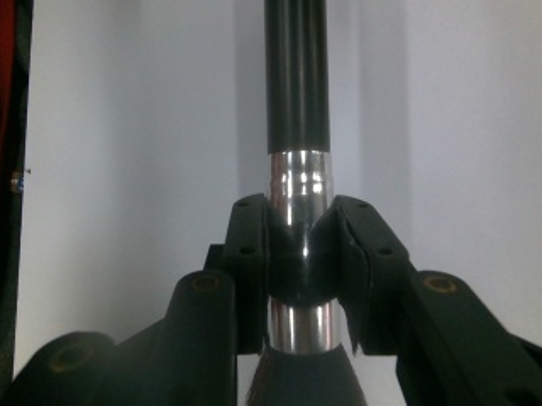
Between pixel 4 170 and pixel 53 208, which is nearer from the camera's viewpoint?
pixel 53 208

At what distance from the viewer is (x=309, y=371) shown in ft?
0.278

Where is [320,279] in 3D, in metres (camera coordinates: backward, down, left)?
(-0.086, 0.018, -0.012)

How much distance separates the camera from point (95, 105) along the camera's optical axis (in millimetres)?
162

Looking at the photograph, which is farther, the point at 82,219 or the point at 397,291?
the point at 82,219

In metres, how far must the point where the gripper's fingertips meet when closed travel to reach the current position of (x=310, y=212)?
0.031

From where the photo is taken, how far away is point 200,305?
0.062 meters

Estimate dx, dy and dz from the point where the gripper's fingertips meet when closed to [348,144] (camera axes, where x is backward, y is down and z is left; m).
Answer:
(-0.044, -0.031, -0.025)

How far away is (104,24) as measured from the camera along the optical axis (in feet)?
0.533

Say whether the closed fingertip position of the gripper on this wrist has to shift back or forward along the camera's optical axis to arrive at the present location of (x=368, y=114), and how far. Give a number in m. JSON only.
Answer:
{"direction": "forward", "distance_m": 0.044}

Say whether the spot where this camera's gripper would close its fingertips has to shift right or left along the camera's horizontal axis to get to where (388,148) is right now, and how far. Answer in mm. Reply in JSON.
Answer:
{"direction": "right", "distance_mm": 42}

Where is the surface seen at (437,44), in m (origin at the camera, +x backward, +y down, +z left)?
(-0.155, -0.067, -0.070)

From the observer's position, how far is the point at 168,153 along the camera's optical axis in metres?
0.160

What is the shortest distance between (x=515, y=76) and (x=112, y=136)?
0.174 metres

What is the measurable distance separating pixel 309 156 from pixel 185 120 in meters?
0.095

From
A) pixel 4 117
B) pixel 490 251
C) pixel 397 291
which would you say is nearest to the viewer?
pixel 397 291

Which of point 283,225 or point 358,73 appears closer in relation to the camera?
point 283,225

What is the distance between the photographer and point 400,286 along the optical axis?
0.068 m

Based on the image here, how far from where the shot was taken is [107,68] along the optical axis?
162 millimetres

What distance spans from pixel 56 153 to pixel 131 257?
2.28 inches

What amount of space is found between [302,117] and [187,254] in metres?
0.098

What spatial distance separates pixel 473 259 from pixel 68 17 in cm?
20.5

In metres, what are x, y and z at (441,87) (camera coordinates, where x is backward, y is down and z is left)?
(-0.155, -0.049, -0.072)

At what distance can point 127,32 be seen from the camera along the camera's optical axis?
6.38 inches

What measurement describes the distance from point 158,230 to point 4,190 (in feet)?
0.476

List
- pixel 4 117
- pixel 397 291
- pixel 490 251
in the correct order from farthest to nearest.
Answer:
pixel 4 117 → pixel 490 251 → pixel 397 291

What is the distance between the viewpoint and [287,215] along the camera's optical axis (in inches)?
3.25
